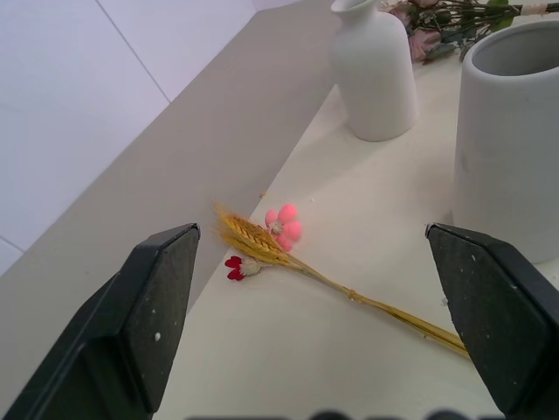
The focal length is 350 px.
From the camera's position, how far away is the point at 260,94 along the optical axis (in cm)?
56.3

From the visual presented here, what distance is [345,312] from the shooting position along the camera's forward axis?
0.845ft

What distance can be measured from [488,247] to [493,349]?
0.02 metres

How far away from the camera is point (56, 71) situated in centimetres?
53.6

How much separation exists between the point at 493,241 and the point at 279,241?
0.821 ft

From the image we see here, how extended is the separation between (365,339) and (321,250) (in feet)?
0.30

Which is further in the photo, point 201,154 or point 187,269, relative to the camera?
point 201,154

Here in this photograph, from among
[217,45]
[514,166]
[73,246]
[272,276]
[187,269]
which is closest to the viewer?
[187,269]

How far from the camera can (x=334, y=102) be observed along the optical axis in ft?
1.50

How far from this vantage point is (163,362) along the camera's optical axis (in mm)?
73

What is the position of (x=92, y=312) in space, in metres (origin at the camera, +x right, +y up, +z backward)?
(-0.034, -0.018, -0.062)

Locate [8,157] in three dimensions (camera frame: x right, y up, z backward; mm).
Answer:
(-398, 82, -497)

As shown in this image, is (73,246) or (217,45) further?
(217,45)

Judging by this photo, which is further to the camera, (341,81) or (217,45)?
(217,45)

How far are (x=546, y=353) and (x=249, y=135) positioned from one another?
1.516 feet

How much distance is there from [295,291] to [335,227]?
2.83 inches

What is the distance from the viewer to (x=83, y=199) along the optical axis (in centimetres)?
58.0

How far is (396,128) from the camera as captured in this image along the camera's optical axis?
0.36 meters

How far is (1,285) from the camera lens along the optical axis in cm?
50.8

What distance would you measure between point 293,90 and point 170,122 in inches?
10.12

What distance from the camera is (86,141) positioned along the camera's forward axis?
22.96 inches

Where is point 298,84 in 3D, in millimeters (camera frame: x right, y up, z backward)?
(28, 198, -532)

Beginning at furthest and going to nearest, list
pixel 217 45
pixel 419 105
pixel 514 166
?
1. pixel 217 45
2. pixel 419 105
3. pixel 514 166
